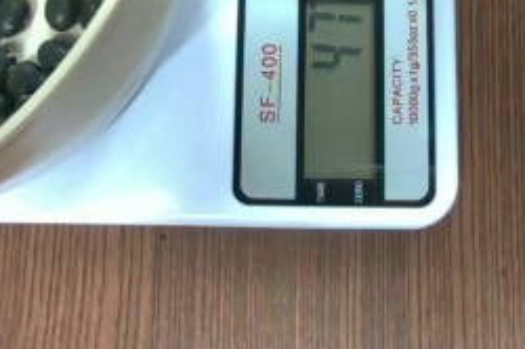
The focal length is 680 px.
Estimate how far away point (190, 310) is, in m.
0.206
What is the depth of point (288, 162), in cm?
19.0
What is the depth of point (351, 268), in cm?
20.4
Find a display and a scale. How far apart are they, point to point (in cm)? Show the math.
Display: at (341, 19), depth ≈ 19.6 cm
Scale: at (284, 129), depth ≈ 19.1 cm
Gap in the image plane ≈ 3.5 cm
Depth gap = 19.6 - 19.1 = 0.5 cm
Distance = sqrt(gap in the image plane^2 + depth gap^2) = sqrt(3.5^2 + 0.5^2) = 3.5 cm
